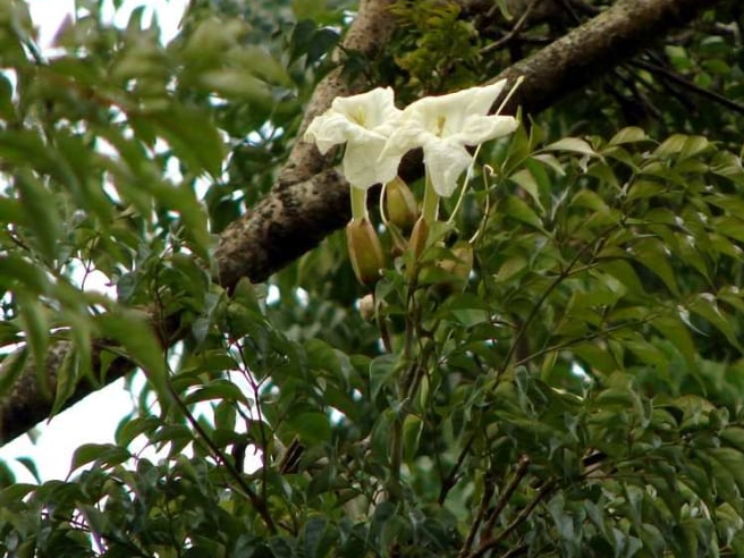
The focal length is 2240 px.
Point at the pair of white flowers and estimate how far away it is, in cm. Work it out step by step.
Pixel: (406, 134)
Edges: (304, 138), (515, 123)
Apparent span = sqrt((515 - 304)^2 + (138 - 123)^2) = 212 px
Physical span ≈ 11.4 cm
Distance = focal length * physical span / apparent span = 2240 * 11.4 / 212 = 120.5 cm
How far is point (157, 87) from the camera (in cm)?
83.3
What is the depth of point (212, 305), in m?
1.15
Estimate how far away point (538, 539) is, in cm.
118.3
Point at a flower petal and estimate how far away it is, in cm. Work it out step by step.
Pixel: (445, 163)
Edges: (437, 137), (450, 194)
Apparent span = sqrt((450 - 437)^2 + (194 - 137)^2) = 58 px
Physical span ≈ 3.1 cm
Distance = focal length * physical span / apparent span = 2240 * 3.1 / 58 = 119.7 cm
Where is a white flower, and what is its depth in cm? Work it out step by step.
Pixel: (449, 132)
Edges: (387, 161), (505, 83)
Apparent span = sqrt((505 - 387)^2 + (161 - 83)^2) = 141 px
Physical span ≈ 7.6 cm
Distance = focal length * physical span / apparent span = 2240 * 7.6 / 141 = 120.7 cm
